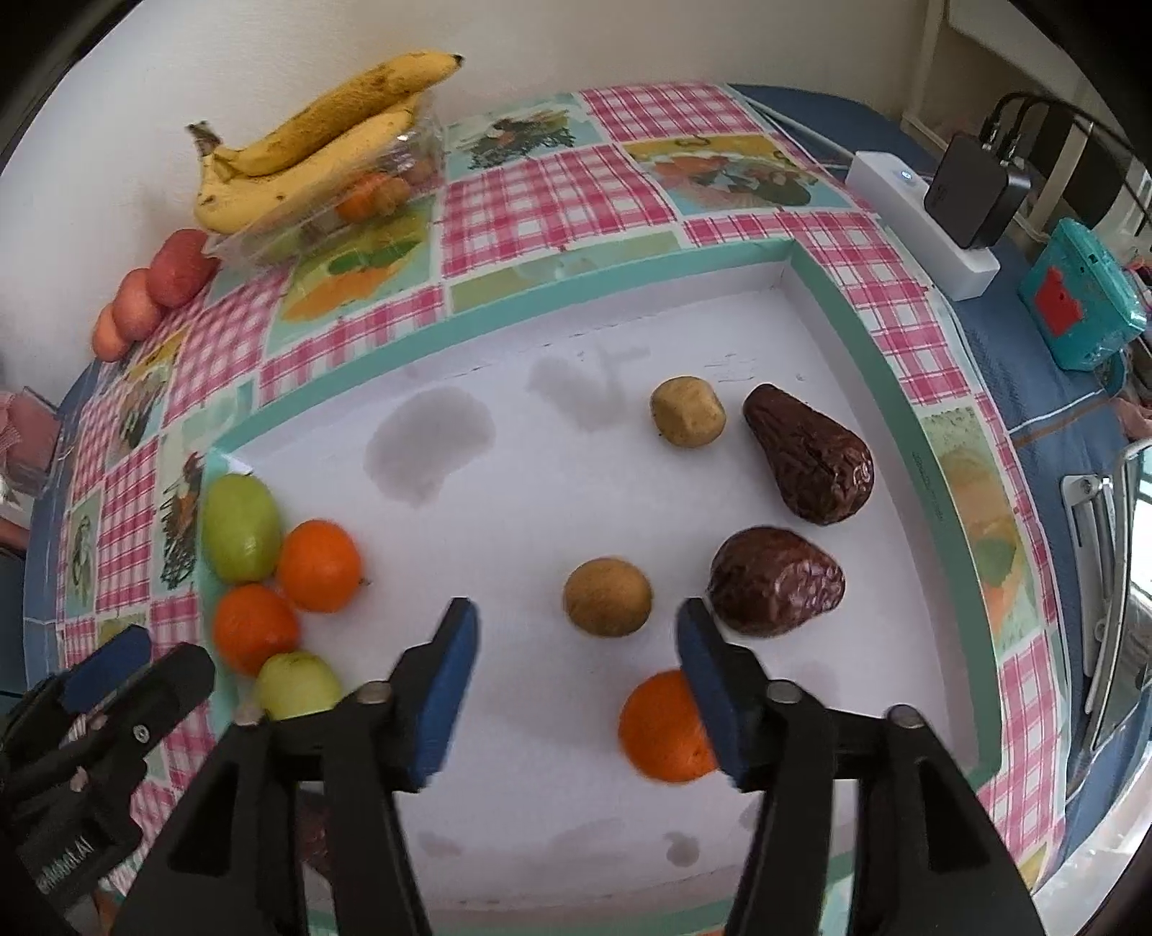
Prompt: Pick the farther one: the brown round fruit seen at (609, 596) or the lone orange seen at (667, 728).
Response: the brown round fruit

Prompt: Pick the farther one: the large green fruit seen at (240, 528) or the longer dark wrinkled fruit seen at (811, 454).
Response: the large green fruit

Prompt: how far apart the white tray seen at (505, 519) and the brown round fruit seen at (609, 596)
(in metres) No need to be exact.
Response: 0.05 metres

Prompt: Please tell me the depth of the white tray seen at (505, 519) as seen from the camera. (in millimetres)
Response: 160 millimetres

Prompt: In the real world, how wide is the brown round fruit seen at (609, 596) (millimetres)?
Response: 28 millimetres

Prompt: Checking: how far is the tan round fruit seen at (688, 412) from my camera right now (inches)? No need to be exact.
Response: 6 inches

